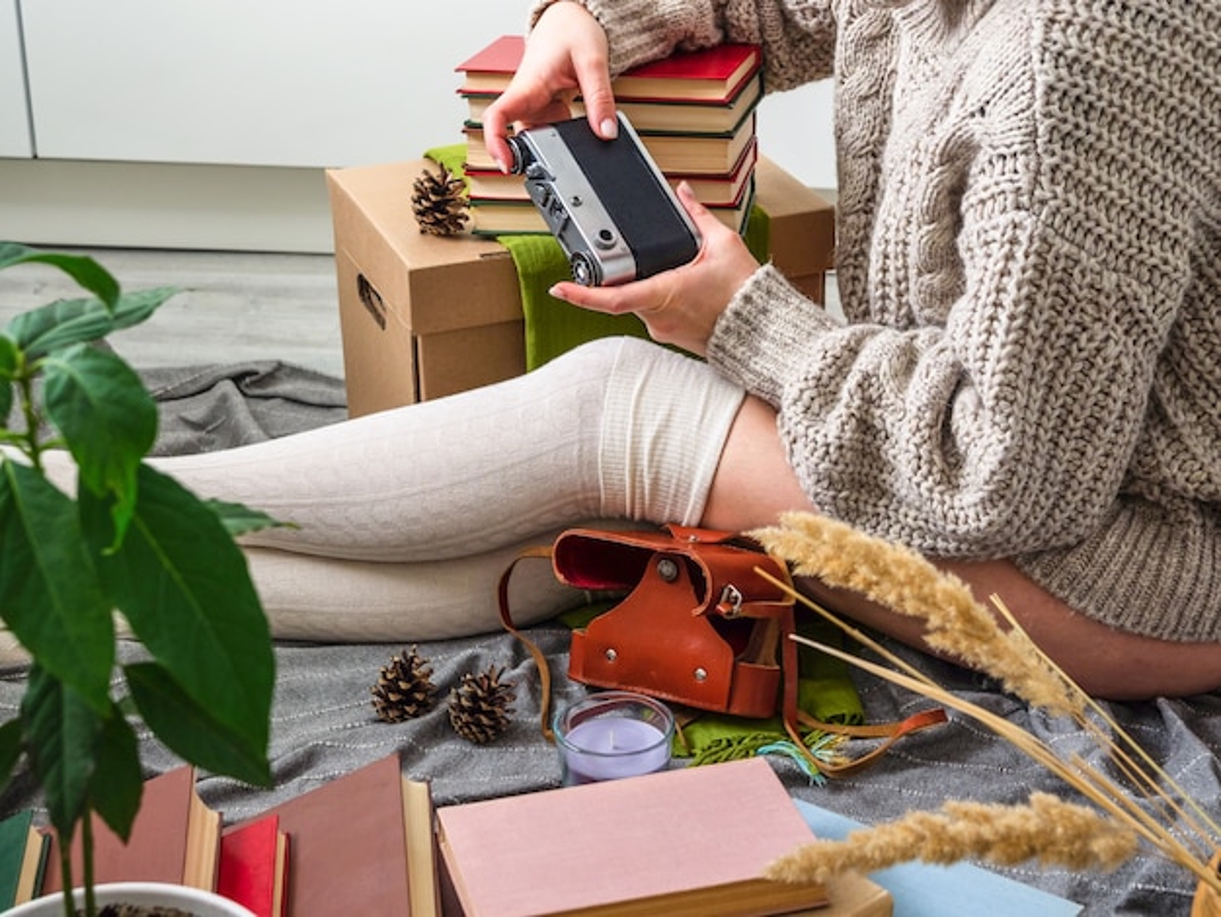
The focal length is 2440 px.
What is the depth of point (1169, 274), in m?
1.428
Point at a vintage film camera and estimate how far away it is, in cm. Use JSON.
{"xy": [603, 201], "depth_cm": 159.3}
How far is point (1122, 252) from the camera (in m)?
1.418
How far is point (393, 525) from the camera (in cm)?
160.4
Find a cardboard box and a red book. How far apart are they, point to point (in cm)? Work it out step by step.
Cardboard box: at (474, 285), depth ≈ 172.3 cm
Red book: at (634, 82), depth ≈ 168.4 cm
Offset in the image plane ≈ 17.7 cm
Depth offset = 172.3 - 168.4 = 3.9 cm
Total distance = √(offset in the image plane² + depth offset²) = √(17.7² + 3.9²) = 18.1 cm
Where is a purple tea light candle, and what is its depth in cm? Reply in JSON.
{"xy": [613, 738], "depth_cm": 144.5}
